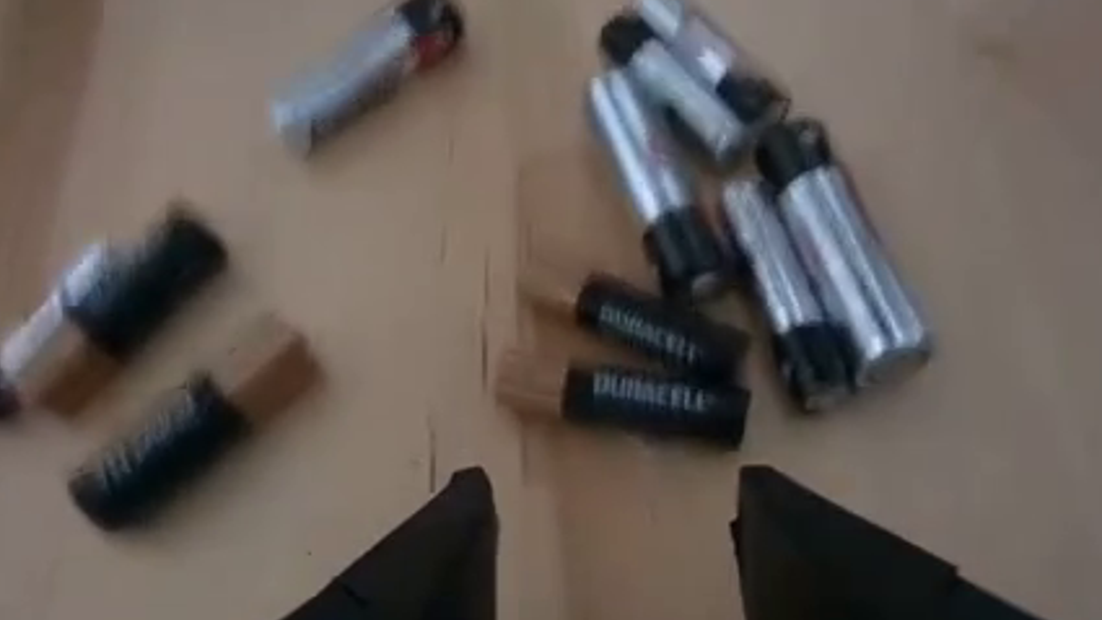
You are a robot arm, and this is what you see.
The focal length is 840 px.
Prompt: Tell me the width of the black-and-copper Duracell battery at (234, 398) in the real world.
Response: 1.5 cm

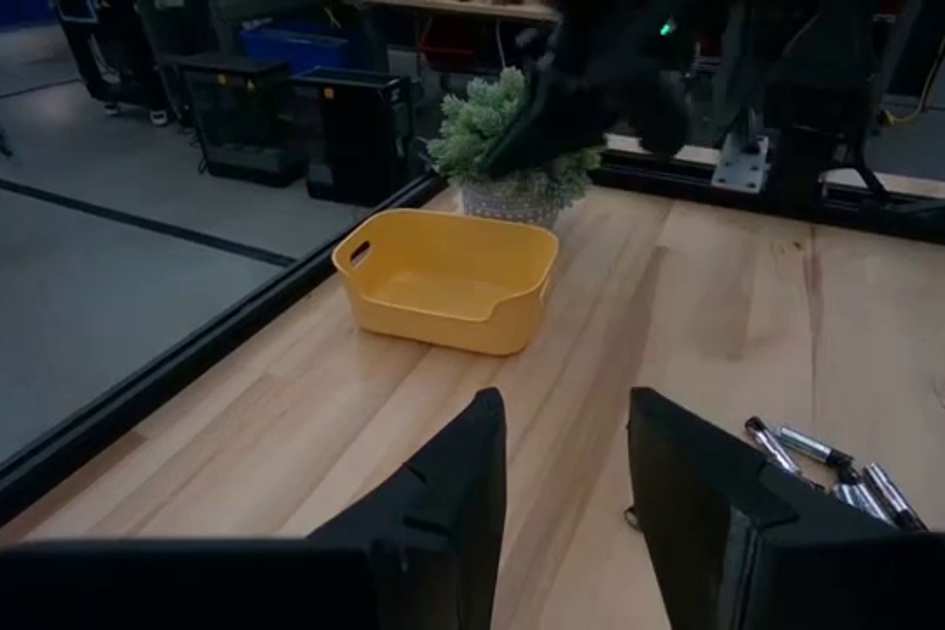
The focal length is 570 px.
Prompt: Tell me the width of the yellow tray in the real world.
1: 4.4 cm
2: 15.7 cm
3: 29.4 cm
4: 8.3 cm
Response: 2

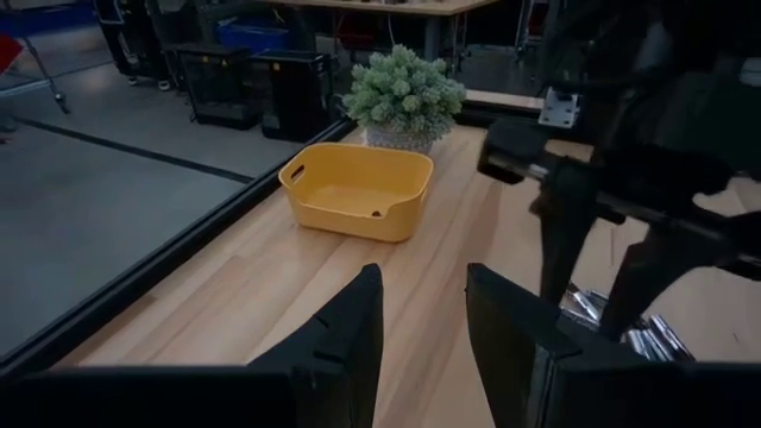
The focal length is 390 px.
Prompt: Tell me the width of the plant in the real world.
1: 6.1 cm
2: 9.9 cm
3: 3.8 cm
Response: 2

